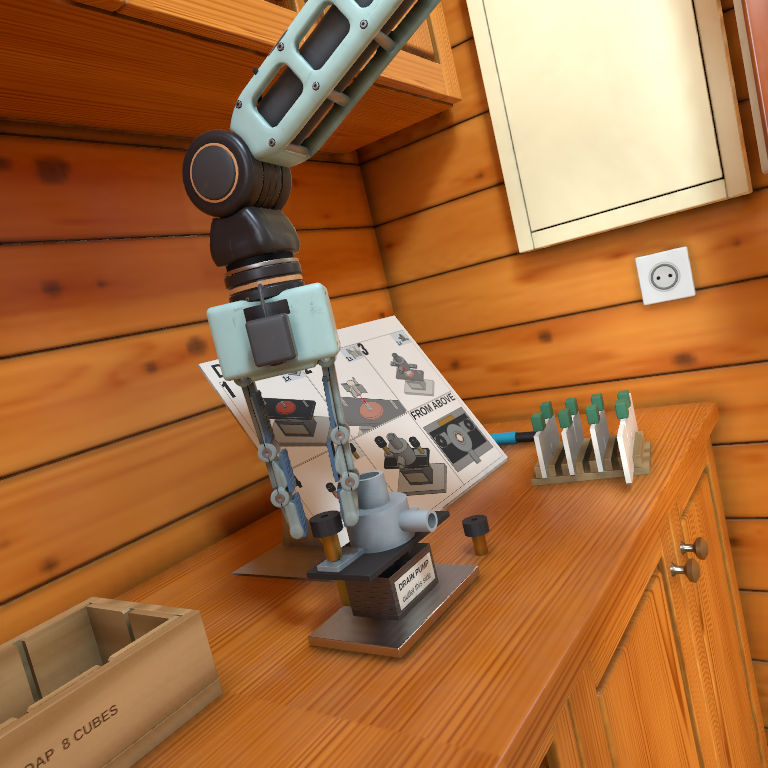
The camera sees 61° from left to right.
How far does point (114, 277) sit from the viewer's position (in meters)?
0.890

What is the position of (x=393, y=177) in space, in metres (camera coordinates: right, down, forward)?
(0.020, -0.433, 1.355)

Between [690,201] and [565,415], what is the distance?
17.32 inches

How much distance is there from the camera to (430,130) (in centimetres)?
128.5

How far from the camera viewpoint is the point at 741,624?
44.15 inches

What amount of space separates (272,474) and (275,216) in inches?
8.40

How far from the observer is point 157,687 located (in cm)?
48.6

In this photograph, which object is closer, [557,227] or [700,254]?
[700,254]

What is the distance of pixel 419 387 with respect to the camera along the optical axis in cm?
100.1

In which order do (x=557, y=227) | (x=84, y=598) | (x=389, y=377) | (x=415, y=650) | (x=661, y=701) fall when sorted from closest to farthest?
(x=415, y=650) → (x=661, y=701) → (x=84, y=598) → (x=389, y=377) → (x=557, y=227)

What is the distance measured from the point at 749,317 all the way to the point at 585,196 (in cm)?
33.1

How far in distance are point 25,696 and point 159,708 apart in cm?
15.0

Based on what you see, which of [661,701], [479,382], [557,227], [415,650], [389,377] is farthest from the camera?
[479,382]

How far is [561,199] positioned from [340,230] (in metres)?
0.439

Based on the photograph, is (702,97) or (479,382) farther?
(479,382)

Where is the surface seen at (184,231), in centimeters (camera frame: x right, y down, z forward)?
(-30.7, -23.5, 99.5)

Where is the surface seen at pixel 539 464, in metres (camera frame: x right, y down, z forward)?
(0.211, 0.109, 0.875)

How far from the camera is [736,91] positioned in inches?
38.95

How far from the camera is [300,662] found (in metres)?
0.553

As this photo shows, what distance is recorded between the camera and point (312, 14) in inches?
17.67

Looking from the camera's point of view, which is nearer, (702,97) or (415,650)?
(415,650)

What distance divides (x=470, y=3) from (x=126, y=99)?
65.4 cm

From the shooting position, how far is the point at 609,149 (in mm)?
1062
